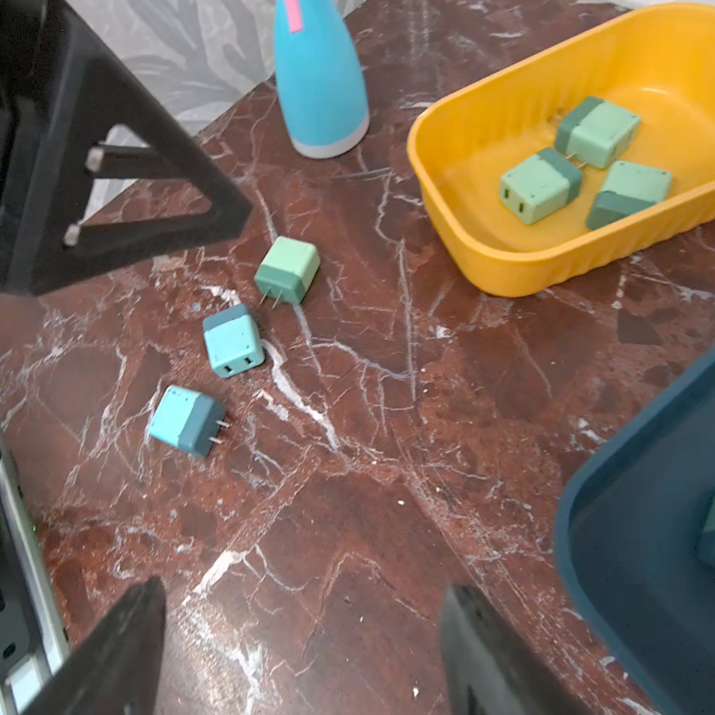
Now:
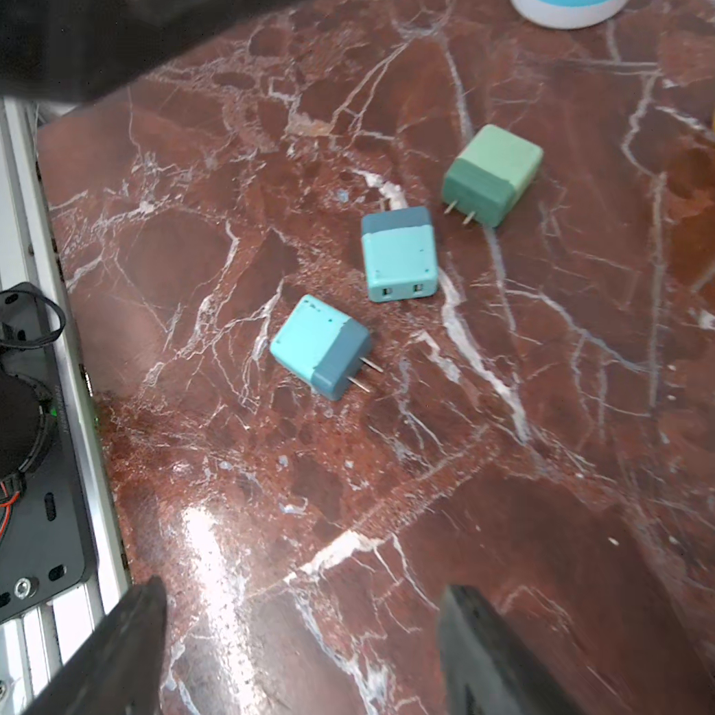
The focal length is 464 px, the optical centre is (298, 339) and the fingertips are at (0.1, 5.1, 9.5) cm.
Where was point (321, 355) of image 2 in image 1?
[182, 426]
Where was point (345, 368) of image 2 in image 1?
[200, 431]
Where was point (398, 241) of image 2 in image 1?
[227, 331]
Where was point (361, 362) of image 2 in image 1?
[217, 424]
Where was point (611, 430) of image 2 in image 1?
[390, 424]
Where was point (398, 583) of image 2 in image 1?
[262, 579]
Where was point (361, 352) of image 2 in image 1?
[213, 416]
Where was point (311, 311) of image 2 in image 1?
[173, 396]
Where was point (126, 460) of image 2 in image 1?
[57, 548]
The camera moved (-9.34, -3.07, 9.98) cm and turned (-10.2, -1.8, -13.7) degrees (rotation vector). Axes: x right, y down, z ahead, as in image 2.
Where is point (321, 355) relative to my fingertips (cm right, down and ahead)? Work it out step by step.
In image 1: (182, 426)
Lens distortion: small
With the camera's turn undone = (182, 426) rotated by (10.2, 1.8, 13.7) degrees = (191, 315)
Parallax in x = 191 - 321 = -130 px
Pixels from centre = 191 - 298 = -107 px
Depth = (focal length · move right - pixels from centre · move ahead) / parallax = (464 · (-9.34) - (-107) · 9.98) / (-130) = (-4333.76 - (-1067.86)) / (-130) = -3265.9 / (-130) = 25.1 cm
Right of the camera = (x - centre x) · depth / focal length = (321 - 298) · 25.1 / 464 = 1.2 cm
Down from the camera = (y - centre y) · depth / focal length = (355 - 339) · 25.1 / 464 = 0.9 cm
Offset = (right, down, depth) - fingertips = (1.2, 0.9, 25.1) - (0.1, 5.1, 9.5) = (1.1, -4.2, 15.6) cm
If I closed now, would that point be between the fingertips? no
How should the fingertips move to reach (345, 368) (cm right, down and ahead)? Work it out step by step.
In image 1: (200, 431)
Lens distortion: small
With the camera's turn undone = (200, 431) rotated by (10.2, 1.8, 13.7) degrees = (208, 324)
Parallax in x = 208 - 345 = -137 px
Pixels from centre = 208 - 298 = -90 px
Depth = (focal length · move right - pixels from centre · move ahead) / parallax = (464 · (-9.34) - (-90) · 9.98) / (-137) = (-4333.76 - (-898.2)) / (-137) = -3435.56 / (-137) = 25.1 cm
Right of the camera = (x - centre x) · depth / focal length = (345 - 298) · 25.1 / 464 = 2.5 cm
Down from the camera = (y - centre y) · depth / focal length = (368 - 339) · 25.1 / 464 = 1.6 cm
Offset = (right, down, depth) - fingertips = (2.5, 1.6, 25.1) - (0.1, 5.1, 9.5) = (2.4, -3.5, 15.6) cm
If I closed now, would that point be between the fingertips? no
